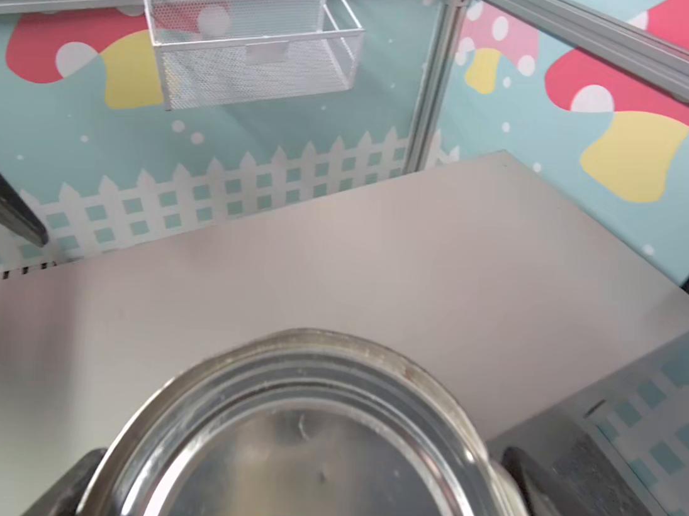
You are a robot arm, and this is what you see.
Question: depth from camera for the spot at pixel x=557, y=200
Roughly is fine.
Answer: 39 cm.

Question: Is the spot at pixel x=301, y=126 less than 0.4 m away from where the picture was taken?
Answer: No.

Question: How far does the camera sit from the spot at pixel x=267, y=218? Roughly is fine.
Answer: 34 cm.

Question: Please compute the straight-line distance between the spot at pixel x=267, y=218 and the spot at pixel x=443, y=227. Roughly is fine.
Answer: 14 cm.

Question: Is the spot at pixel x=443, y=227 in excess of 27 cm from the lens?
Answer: Yes.

